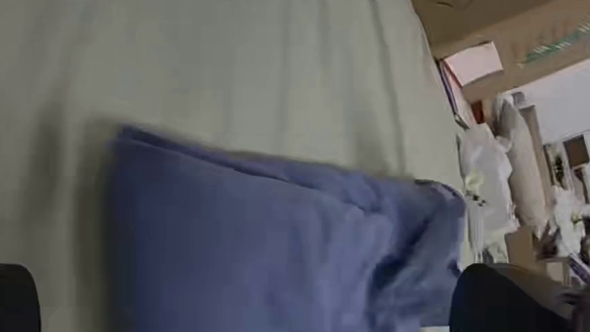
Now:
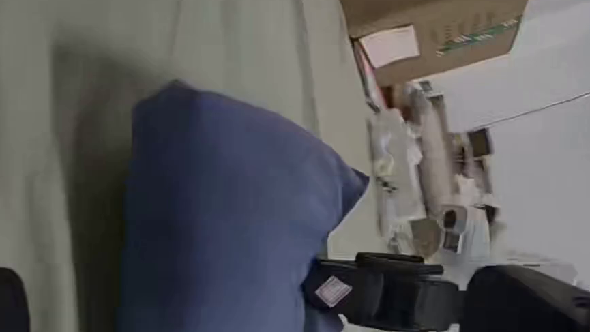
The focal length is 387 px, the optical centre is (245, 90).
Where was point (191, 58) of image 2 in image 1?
[296, 99]
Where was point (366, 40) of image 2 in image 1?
[451, 59]
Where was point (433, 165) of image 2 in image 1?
[525, 177]
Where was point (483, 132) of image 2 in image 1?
[579, 140]
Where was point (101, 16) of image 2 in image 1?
[233, 76]
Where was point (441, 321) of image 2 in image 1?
hidden
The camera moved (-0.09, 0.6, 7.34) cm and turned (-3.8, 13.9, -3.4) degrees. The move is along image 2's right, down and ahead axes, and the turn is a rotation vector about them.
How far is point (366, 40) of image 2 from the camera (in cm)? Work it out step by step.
Same point in image 1: (451, 59)
Lens distortion: too large to triangulate
Estimated depth ≈ 94.4 cm
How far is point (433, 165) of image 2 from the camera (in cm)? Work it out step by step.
Same point in image 1: (525, 177)
Lens distortion: too large to triangulate
Estimated depth ≈ 126.2 cm
